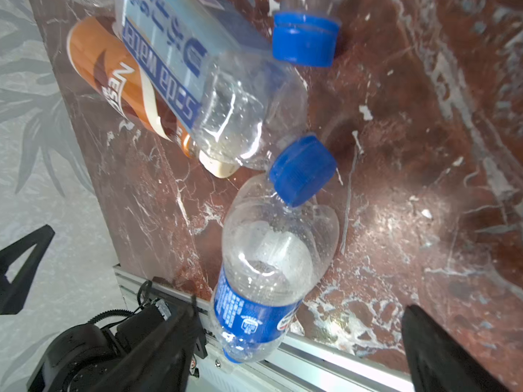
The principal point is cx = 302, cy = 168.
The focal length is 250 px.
Determine the 3D coordinates of the blue-labelled bottle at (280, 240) in the camera frame, defined as x right, y down, z forward, and express them in meters.
(-0.008, 0.028, 0.115)
